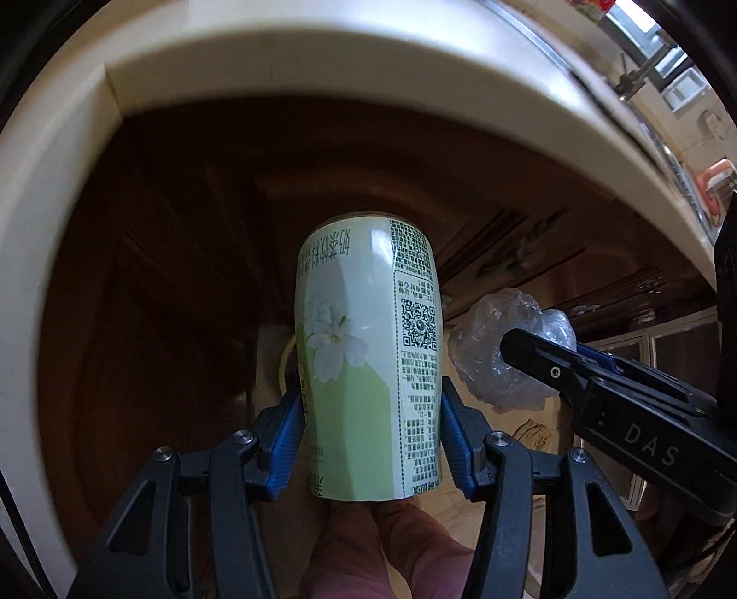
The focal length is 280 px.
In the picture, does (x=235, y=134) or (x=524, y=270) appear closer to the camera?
(x=235, y=134)

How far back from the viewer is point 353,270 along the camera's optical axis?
0.096m

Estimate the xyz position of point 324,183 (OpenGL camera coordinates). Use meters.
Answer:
(-0.033, 0.099, -0.203)

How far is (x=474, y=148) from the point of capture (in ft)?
0.488

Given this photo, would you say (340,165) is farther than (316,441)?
Yes

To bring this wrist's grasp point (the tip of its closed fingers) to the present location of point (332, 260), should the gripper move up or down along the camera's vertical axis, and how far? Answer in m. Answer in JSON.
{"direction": "up", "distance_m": 0.053}

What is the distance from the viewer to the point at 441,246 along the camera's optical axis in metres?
0.295

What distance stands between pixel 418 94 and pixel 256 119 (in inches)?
3.64

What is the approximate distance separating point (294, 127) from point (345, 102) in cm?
3.8

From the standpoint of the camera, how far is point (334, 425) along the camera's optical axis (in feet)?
0.264

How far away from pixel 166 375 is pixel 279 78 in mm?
268

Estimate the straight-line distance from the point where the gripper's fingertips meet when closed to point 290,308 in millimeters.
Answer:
492

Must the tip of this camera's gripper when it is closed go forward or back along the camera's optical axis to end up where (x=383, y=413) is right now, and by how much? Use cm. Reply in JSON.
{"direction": "back", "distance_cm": 4.9}

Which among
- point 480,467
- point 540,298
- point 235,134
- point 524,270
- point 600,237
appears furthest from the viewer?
point 540,298

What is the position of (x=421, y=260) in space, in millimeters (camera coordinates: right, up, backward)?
(21, 20, -109)

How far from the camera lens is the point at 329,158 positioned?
0.173m

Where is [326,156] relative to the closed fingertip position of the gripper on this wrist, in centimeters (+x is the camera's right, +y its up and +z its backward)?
(-2.7, 14.0, -4.0)

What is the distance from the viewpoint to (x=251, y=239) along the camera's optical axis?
0.298 m

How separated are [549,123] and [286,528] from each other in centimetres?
94.0

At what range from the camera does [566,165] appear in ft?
0.457

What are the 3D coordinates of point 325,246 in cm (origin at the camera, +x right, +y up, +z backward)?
(-1.5, 2.4, -10.3)

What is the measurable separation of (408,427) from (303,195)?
0.201 m

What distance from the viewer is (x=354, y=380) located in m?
0.084

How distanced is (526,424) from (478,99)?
1.025 metres

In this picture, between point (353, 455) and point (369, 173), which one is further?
point (369, 173)

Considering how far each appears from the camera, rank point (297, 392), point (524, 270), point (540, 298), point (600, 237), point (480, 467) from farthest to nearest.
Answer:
point (540, 298), point (524, 270), point (600, 237), point (297, 392), point (480, 467)

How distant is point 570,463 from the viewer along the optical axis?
5.8 cm
